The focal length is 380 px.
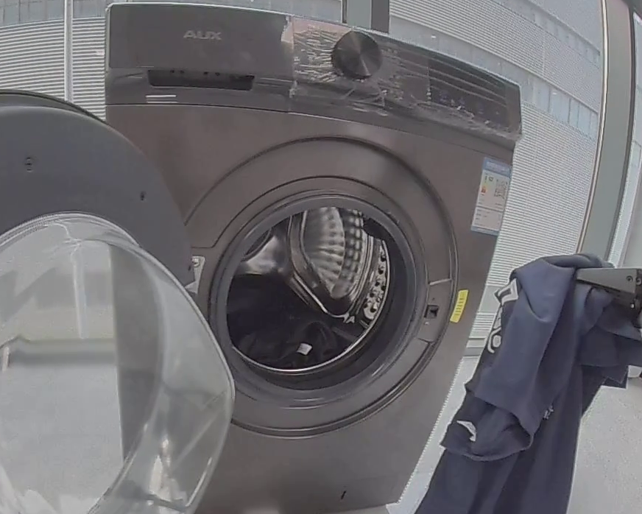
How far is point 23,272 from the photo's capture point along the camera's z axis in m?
0.184

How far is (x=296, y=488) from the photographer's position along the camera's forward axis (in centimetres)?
64.0

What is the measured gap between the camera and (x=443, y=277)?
0.634 meters

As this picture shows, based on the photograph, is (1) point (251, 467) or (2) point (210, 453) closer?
(2) point (210, 453)

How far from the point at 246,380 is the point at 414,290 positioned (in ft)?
0.952

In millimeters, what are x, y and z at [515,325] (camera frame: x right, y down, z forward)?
(203, 59, 398)

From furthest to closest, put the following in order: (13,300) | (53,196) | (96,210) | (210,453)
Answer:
(210,453) > (96,210) > (53,196) > (13,300)

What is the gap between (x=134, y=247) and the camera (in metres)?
0.274

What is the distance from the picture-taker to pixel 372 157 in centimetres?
53.8

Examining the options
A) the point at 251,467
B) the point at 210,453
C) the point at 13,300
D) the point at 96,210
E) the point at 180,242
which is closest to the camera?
the point at 13,300

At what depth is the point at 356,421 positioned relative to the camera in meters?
0.641

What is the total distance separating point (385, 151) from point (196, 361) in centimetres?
37.2

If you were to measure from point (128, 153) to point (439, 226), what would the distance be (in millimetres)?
456

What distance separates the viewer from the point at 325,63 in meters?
0.473

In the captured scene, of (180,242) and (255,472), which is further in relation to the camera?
(255,472)

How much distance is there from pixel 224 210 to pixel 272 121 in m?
0.122

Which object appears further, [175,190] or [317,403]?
[317,403]

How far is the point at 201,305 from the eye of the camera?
0.497m

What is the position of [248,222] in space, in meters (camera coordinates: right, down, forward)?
(-0.089, -0.046, 0.494)

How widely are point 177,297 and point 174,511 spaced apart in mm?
195

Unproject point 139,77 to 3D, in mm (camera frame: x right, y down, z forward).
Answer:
(-184, -213, 395)

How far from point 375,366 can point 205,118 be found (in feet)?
1.460

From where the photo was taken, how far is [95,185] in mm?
250
